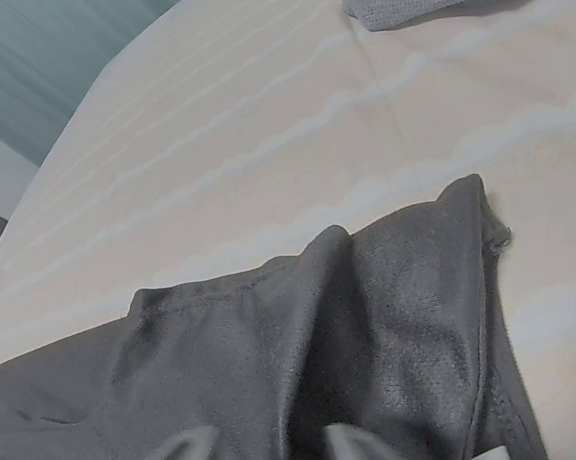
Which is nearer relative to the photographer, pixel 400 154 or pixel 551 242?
pixel 551 242

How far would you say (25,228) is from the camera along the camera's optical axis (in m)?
0.591

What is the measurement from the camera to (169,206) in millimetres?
272

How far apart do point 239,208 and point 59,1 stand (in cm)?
181.0

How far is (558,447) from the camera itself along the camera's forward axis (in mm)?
79

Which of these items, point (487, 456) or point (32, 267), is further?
point (32, 267)

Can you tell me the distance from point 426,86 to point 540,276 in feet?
0.391

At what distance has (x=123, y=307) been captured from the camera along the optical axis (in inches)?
9.24

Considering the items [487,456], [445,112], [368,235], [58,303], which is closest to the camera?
[487,456]

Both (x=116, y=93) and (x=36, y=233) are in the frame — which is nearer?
(x=36, y=233)

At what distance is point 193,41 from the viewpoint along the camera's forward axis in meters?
0.538

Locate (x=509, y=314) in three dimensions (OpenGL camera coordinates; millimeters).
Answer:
(74, -27, -107)

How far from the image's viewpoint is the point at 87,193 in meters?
0.430

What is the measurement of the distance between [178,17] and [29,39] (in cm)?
126.3

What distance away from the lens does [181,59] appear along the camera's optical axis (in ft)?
1.690

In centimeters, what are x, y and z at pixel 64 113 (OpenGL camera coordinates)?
(-132.9, 71.6, -186.7)

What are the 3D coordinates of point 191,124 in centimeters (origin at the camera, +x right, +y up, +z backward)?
(-9.3, 10.4, -33.5)

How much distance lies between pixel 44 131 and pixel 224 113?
234.4cm

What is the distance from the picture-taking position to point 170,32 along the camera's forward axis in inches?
30.03

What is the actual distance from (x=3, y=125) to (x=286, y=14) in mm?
2528

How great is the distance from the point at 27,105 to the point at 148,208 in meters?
2.249

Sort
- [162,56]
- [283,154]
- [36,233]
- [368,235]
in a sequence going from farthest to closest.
[162,56]
[36,233]
[283,154]
[368,235]

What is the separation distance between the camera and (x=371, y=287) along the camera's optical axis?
5.19 inches
